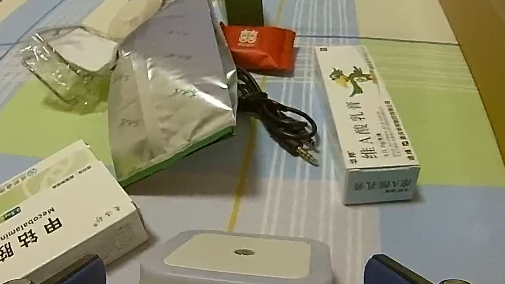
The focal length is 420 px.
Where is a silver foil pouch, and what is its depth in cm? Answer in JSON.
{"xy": [164, 85], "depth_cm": 22.9}
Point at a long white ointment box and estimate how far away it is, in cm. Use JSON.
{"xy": [370, 124], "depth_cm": 21.7}
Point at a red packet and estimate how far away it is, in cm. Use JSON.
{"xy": [259, 46], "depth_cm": 30.9}
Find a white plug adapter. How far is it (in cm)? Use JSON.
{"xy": [237, 274], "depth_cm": 11.5}
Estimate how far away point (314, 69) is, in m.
0.311
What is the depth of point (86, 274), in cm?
11.2
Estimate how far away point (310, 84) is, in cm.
29.8
